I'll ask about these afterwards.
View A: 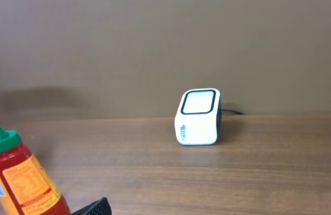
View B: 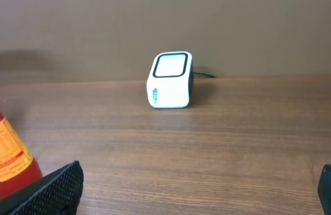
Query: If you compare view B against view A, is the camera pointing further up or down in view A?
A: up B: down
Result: A: up
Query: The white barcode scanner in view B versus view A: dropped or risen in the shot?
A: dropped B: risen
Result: B: risen
